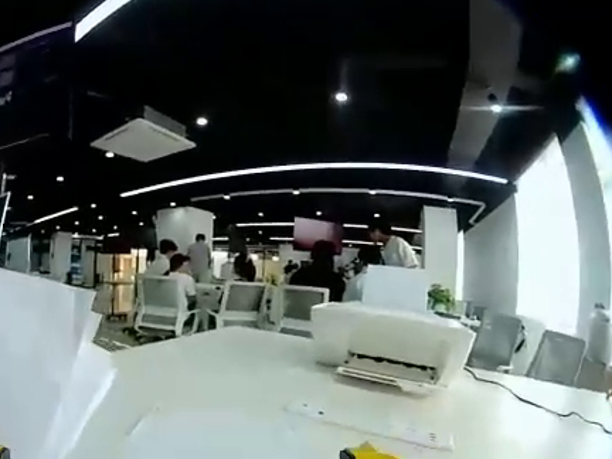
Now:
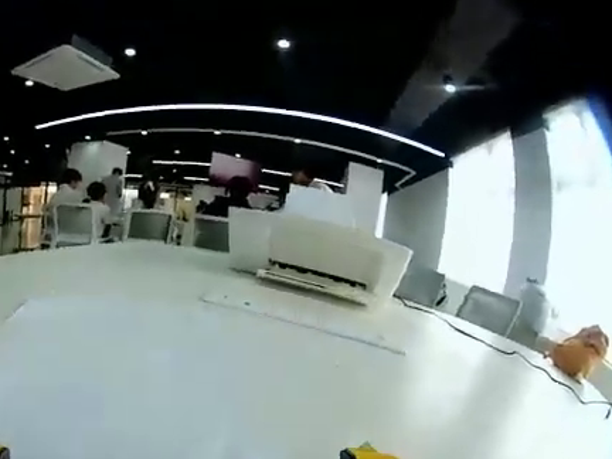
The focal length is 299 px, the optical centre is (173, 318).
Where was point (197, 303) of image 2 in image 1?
[280, 416]
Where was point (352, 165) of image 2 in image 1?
[425, 208]
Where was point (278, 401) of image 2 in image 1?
out of view
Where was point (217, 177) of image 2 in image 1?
[301, 242]
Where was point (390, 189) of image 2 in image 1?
[465, 226]
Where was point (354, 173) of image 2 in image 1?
[429, 216]
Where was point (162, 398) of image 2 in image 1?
out of view
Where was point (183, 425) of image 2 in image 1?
out of view
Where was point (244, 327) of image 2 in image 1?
[315, 442]
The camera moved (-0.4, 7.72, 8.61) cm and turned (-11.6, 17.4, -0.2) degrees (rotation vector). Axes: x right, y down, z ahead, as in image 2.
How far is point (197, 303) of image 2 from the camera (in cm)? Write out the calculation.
In image 1: (280, 416)
Lens distortion: too large to triangulate
Estimated depth ≈ 38.0 cm
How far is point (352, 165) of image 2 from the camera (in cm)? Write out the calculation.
In image 1: (425, 208)
Lens distortion: too large to triangulate
Estimated depth ≈ 426.5 cm
